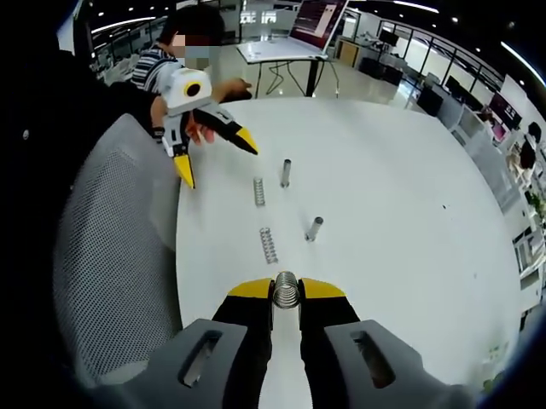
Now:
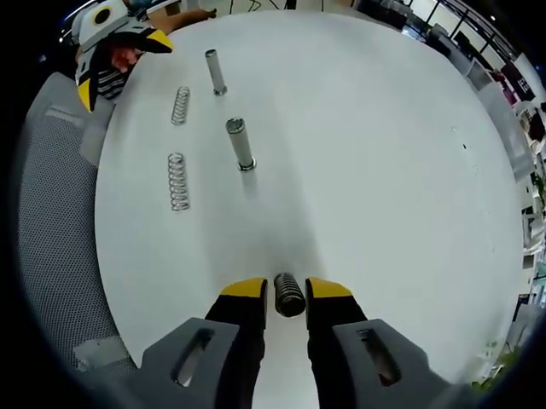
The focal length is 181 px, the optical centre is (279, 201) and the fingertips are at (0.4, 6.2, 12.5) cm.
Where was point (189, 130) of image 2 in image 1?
[269, 212]
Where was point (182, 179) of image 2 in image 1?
[271, 244]
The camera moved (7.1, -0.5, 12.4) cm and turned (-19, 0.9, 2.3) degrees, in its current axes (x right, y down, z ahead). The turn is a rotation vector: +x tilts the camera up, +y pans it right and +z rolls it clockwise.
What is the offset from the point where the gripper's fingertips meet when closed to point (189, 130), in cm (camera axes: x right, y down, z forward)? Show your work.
Match in image 1: (269, 212)
Lens distortion: too large to triangulate
Depth by eye ≈ 16.1 cm
Right of the camera ≈ -9.4 cm
Down from the camera ≈ -7.3 cm
Offset = (right, down, depth) - fingertips = (-9.4, -7.3, 16.1) - (0.4, 6.2, 12.5) = (-9.8, -13.5, 3.6) cm
Between the fingers? no
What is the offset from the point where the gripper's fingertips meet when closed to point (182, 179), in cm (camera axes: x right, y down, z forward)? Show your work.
Match in image 1: (271, 244)
Lens distortion: too large to triangulate
Depth by eye ≈ 14.8 cm
Right of the camera ≈ -8.9 cm
Down from the camera ≈ -2.0 cm
Offset = (right, down, depth) - fingertips = (-8.9, -2.0, 14.8) - (0.4, 6.2, 12.5) = (-9.3, -8.2, 2.3) cm
Between the fingers? no
